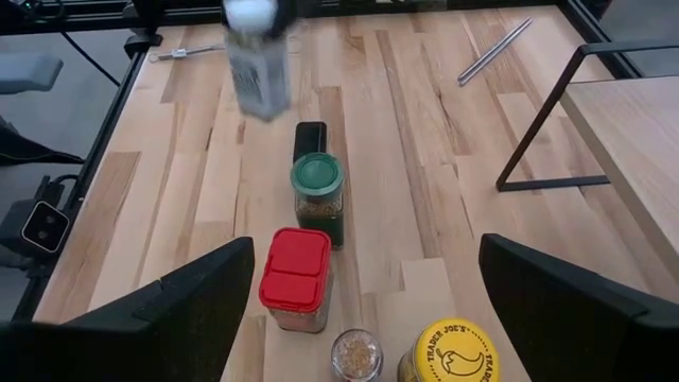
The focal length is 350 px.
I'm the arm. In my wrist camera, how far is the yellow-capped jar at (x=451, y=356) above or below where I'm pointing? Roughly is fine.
About 11 cm down.
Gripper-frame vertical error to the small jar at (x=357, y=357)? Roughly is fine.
Shift 14 cm down.
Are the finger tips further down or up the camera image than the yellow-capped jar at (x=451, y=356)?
In the camera image, the finger tips appear further up.
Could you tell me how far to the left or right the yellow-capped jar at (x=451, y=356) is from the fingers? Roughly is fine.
Approximately 6 cm to the right.
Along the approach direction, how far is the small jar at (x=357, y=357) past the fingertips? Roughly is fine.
The small jar at (x=357, y=357): 10 cm.
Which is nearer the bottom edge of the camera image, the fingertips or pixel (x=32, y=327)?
Pixel (x=32, y=327) is closer to the bottom edge than the fingertips.
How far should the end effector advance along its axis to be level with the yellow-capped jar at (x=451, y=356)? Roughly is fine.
6 cm in the pointing direction.
